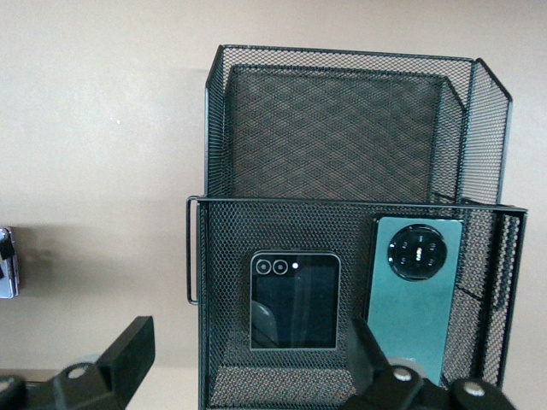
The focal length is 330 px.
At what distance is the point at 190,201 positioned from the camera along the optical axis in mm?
259

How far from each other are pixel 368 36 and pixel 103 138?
32.7cm

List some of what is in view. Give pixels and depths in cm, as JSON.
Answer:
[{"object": "long dark green phone", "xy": [412, 295], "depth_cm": 26.7}, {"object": "small squarish black phone", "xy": [295, 301], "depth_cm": 26.7}]

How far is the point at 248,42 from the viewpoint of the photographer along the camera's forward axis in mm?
373

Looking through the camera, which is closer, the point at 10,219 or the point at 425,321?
the point at 425,321

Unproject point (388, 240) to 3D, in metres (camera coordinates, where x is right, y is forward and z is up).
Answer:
(0.089, 0.261, -0.027)

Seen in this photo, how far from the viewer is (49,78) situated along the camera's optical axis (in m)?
0.373

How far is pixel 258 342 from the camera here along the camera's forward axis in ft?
0.892

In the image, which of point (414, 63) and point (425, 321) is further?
point (414, 63)

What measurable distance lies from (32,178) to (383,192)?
417 mm

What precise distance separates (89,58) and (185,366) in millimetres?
389

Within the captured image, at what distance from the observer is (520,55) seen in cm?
37.9

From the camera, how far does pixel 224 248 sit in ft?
0.892

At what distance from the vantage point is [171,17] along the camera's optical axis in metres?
0.367

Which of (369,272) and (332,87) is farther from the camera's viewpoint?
(332,87)

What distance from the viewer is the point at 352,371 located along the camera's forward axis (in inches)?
5.46

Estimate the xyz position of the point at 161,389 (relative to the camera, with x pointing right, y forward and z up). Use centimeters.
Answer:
(-14.7, 42.4, -23.8)

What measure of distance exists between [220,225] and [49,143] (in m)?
0.263
